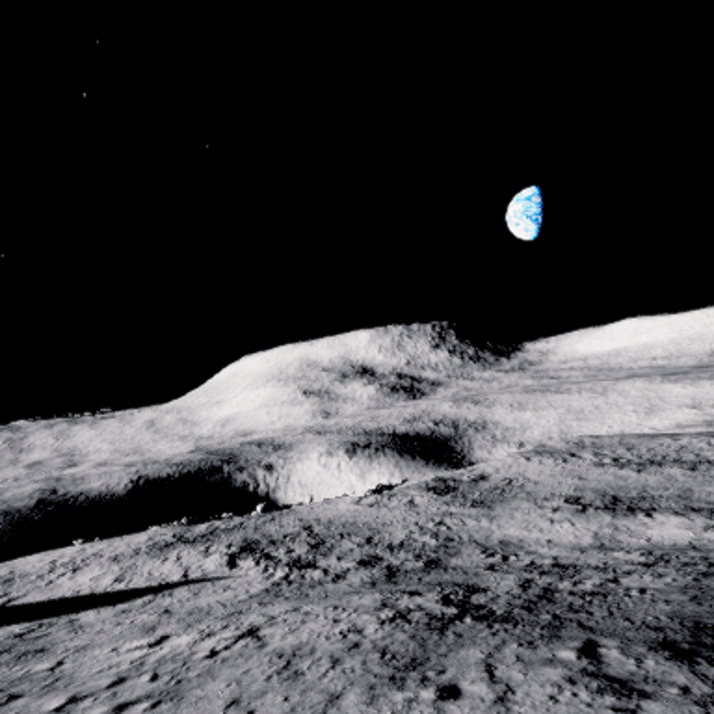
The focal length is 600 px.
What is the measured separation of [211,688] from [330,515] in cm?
3768

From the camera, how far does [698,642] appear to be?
523 inches

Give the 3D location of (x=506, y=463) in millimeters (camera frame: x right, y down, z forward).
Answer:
(14631, 10747, 65605)

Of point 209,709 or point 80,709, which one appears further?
point 80,709

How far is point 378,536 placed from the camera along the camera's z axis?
130ft

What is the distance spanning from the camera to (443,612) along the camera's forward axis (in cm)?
1855

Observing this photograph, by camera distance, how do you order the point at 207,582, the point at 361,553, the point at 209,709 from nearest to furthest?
the point at 209,709, the point at 207,582, the point at 361,553

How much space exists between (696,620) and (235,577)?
77.8 feet

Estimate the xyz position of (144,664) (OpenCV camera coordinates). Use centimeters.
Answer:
(-565, 792, 1582)

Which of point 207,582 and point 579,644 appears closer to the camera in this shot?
point 579,644

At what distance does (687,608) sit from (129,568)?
32.1 m

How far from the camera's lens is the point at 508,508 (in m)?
45.7

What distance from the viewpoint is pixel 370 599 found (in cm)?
2238

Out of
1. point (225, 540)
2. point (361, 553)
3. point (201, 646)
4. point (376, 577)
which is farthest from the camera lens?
point (225, 540)

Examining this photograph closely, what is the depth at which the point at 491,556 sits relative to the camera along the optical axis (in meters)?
31.2

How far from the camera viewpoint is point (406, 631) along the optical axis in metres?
16.6

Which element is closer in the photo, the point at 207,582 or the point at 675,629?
the point at 675,629

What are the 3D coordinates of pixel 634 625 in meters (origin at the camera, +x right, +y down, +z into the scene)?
(5.96, 5.87, 14.99)

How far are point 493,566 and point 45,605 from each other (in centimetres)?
2259

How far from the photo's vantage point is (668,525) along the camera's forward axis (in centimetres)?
3436

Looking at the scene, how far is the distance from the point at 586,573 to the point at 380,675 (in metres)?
14.0

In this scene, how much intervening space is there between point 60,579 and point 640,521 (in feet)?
112

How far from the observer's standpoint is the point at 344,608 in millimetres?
20712
